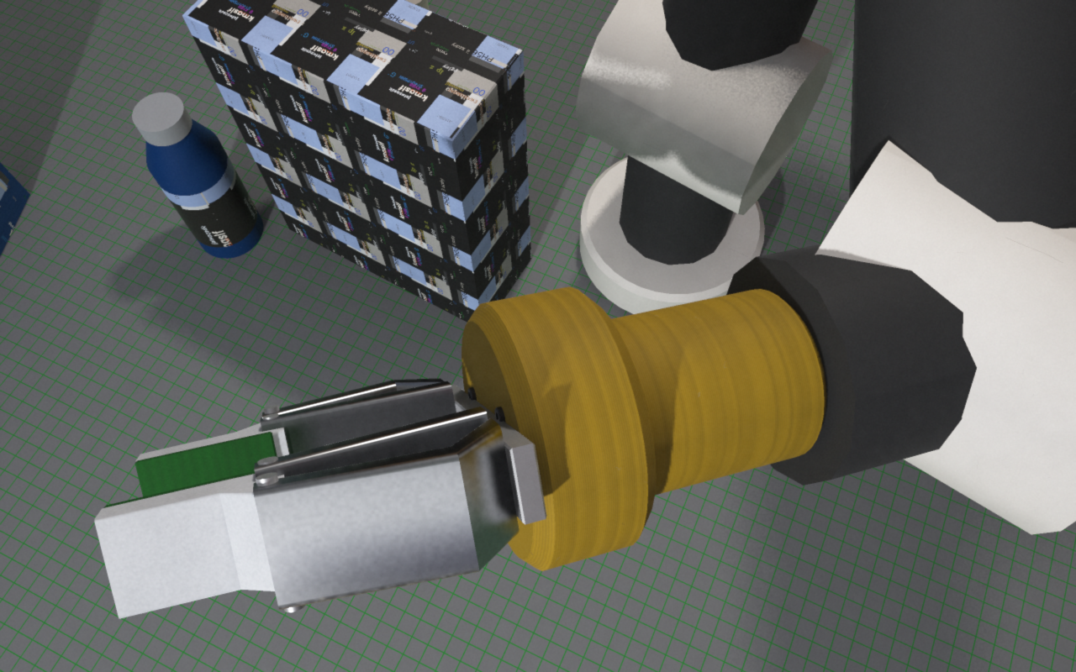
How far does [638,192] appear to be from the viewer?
0.508 meters

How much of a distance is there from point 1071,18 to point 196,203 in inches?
18.76

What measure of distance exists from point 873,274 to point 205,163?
1.380 ft

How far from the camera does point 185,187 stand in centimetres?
52.6

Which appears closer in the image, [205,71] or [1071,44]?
[1071,44]

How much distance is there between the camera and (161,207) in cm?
62.1

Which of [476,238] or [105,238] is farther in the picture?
[105,238]

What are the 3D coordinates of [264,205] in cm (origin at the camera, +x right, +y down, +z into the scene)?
(-20.1, -9.6, 62.1)

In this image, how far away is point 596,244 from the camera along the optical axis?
1.840 ft

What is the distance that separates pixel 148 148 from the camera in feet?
1.680

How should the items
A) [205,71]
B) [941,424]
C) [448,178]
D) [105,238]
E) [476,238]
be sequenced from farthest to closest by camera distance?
[205,71] > [105,238] > [476,238] > [448,178] > [941,424]

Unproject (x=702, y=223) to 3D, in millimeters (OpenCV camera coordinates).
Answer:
(99, -68, 511)

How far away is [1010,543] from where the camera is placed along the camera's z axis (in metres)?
0.505

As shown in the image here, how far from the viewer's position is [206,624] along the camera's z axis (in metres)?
0.491

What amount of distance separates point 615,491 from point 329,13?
1.067 ft

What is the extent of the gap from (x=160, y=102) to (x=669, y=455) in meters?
0.413

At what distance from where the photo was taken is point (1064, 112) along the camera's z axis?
0.810 ft
